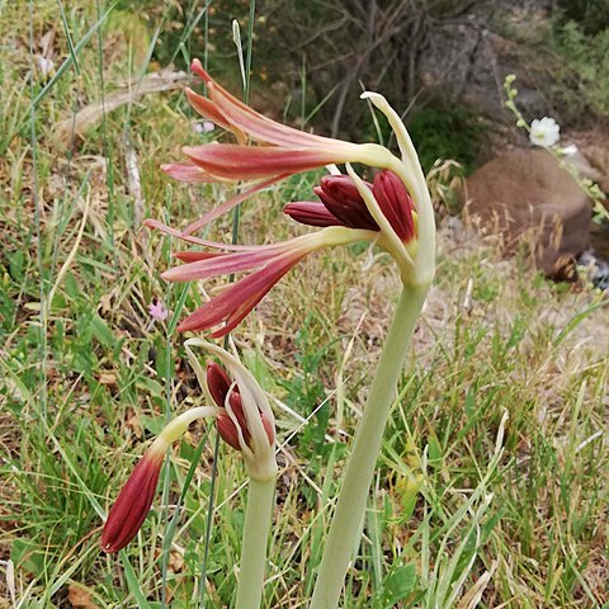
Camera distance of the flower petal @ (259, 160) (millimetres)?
597mm
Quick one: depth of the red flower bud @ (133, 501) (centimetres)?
64.2cm
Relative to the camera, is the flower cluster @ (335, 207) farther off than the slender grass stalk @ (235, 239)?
no
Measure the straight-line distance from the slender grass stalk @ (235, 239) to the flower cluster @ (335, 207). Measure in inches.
7.3in
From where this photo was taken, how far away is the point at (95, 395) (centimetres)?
118.7cm
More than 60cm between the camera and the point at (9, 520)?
yes
